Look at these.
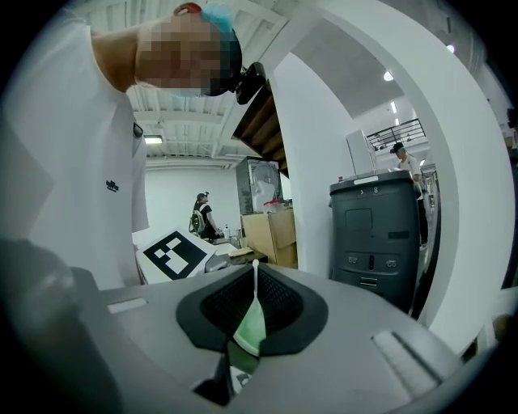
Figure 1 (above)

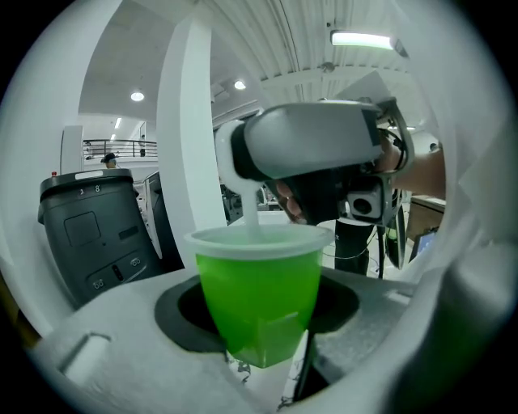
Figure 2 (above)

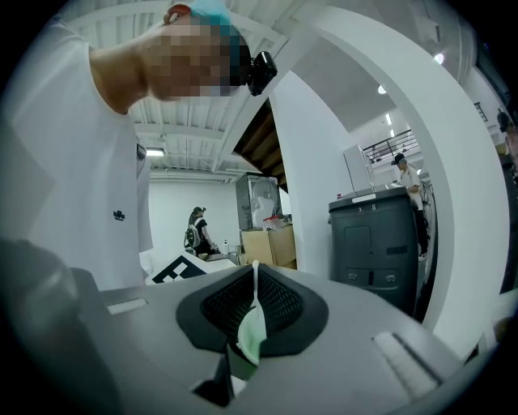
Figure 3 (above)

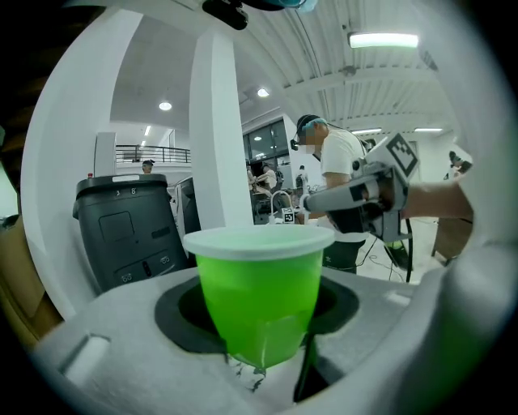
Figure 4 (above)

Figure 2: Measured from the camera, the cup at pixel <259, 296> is 0.05 m away.
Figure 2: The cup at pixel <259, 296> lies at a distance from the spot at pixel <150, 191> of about 1.17 m.
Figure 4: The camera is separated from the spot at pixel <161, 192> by 0.60 m.
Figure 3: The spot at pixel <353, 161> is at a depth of 1.56 m.
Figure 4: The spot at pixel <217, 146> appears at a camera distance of 0.51 m.
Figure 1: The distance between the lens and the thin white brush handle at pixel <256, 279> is 0.10 m.
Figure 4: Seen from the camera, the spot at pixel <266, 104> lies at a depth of 4.16 m.
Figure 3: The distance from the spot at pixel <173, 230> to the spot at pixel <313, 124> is 3.76 m.
